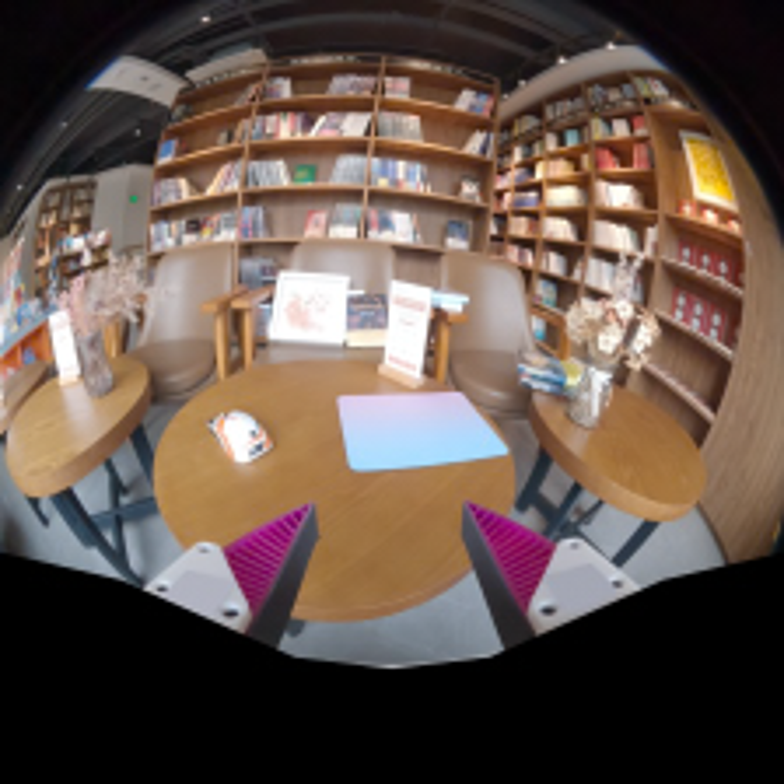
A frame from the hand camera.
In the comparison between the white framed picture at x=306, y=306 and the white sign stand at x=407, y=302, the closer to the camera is the white sign stand.
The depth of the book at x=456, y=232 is 1.952 meters.
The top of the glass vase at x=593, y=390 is 0.128 meters above the table.
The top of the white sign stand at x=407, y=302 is 0.189 meters above the table.
